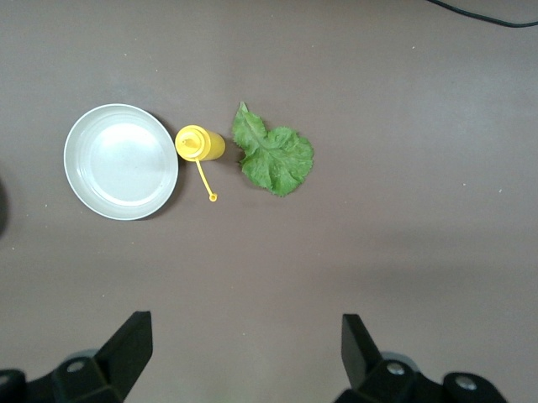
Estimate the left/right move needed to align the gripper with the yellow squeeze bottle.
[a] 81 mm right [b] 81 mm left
[b] 81 mm left

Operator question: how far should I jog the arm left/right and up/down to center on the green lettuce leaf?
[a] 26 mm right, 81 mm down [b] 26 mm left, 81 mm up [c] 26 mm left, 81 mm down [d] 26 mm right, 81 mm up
[d] 26 mm right, 81 mm up

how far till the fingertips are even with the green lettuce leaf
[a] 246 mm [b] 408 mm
[b] 408 mm

